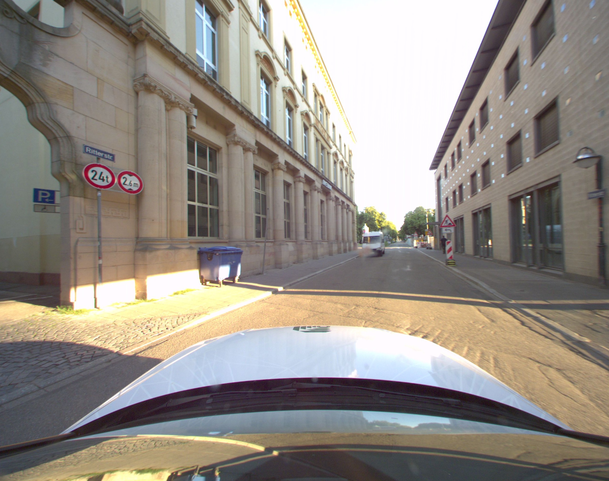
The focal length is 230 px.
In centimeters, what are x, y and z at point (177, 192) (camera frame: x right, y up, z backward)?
(-401, 143, -697)

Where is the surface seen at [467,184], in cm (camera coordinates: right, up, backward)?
(1240, 421, -1782)

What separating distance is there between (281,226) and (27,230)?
397 inches

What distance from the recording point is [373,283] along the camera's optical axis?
26.7 ft

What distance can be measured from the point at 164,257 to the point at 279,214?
739 cm

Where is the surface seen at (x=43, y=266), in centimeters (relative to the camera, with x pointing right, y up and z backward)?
(-927, -95, -797)

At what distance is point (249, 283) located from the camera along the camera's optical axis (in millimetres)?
8373

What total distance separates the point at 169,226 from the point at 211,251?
1.49m

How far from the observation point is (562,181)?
742 centimetres

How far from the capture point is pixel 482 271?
9.89m

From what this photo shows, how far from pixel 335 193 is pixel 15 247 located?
854 inches

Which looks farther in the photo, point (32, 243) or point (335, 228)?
point (335, 228)

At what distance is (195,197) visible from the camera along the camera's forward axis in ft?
27.7

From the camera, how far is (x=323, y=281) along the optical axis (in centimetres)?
919

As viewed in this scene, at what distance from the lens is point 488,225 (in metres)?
14.4

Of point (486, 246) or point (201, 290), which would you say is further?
point (486, 246)

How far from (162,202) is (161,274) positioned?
1.98 m

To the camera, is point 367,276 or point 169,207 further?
point 367,276

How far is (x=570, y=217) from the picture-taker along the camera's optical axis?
23.4 feet

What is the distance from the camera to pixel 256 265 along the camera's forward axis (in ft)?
34.6

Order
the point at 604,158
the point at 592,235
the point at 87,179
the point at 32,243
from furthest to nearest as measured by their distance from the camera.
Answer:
the point at 32,243 > the point at 592,235 > the point at 604,158 > the point at 87,179

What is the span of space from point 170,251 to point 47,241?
5.35 m

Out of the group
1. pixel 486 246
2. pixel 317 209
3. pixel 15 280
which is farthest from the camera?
pixel 317 209
